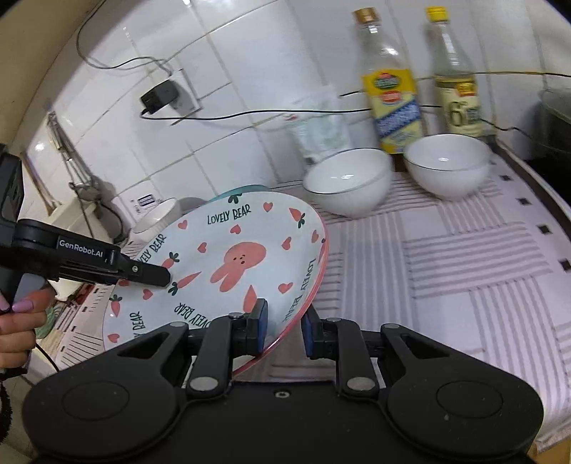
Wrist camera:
How much is the distance from the white tiled wall located at (232, 71) to the socket located at (188, 97)? (in centimetres) Roughly is fine. Reply in plain English.
Around 10 cm.
Need depth of the socket located at (188, 97) from the camera. (in centimetres) Roughly is fine. Reply in plain English.
42 cm or so.
Please report the distance between the lens and the white tiled wall located at (232, 71). (in centimetres) Roughly is fine. Reply in plain English.
38 cm, roughly.
Estimate depth: pixel (333, 180). (in centimetres) Roughly is fine. Reply in plain English.
The depth is 36 cm.
